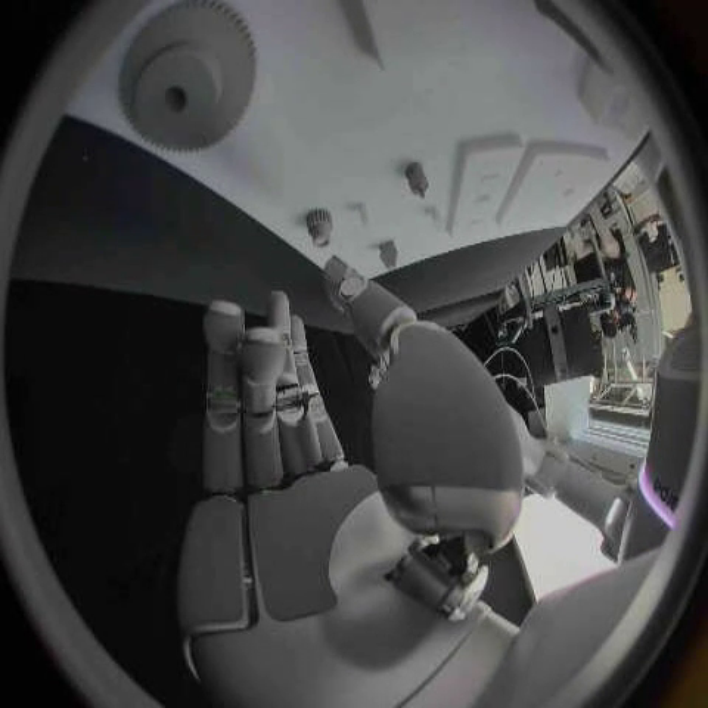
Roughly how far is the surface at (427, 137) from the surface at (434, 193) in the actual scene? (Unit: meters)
0.058 meters

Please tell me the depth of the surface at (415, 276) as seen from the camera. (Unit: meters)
0.352 meters

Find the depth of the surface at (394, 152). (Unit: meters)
0.105 meters

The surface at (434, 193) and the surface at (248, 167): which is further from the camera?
The surface at (434, 193)

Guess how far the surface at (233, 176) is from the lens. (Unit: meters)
0.093 meters

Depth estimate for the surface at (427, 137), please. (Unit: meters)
0.094 meters

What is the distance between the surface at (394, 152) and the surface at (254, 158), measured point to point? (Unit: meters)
0.089 meters

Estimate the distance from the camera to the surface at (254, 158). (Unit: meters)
0.088 meters

